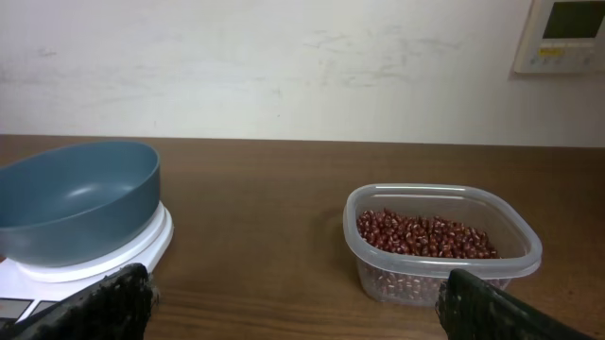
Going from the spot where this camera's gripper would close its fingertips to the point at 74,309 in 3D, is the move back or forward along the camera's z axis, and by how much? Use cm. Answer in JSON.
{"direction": "back", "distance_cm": 3.0}

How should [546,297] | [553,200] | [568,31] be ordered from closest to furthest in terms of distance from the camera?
[546,297]
[553,200]
[568,31]

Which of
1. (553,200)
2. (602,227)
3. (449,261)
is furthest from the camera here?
(553,200)

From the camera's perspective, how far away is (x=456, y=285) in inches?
3.49

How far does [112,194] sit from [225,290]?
0.637 feet

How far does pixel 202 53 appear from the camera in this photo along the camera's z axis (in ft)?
1.88

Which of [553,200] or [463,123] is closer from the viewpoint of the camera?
[553,200]

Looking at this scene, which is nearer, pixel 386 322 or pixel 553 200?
pixel 386 322

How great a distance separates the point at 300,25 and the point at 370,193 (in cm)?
35.5

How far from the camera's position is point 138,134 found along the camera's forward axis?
0.67 metres

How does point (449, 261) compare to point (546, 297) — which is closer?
point (449, 261)

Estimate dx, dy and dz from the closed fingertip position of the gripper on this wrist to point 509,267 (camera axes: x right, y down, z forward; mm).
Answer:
(160, 40, 137)

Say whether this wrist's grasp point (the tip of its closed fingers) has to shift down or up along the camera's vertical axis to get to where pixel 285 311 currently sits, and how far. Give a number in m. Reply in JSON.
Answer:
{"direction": "down", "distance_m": 0.097}

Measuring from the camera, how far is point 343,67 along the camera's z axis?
0.56 m

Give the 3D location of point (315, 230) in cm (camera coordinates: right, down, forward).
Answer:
(2.0, 7.7, 38.6)

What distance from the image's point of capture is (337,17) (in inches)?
20.65

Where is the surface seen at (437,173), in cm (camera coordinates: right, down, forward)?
(22.9, 0.7, 51.0)

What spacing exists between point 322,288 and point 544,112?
21.86 inches

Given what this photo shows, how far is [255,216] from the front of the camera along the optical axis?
411mm

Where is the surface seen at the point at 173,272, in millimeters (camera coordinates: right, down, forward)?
(-135, 110, 327)

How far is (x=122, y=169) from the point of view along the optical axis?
37.8cm

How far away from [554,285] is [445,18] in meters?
0.42

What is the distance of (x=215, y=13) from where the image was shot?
0.54 meters

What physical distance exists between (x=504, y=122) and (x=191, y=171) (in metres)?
0.59

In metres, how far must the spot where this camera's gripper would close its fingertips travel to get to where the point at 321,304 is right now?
0.22

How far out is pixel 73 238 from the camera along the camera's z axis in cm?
25.7

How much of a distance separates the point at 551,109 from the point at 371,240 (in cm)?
51.5
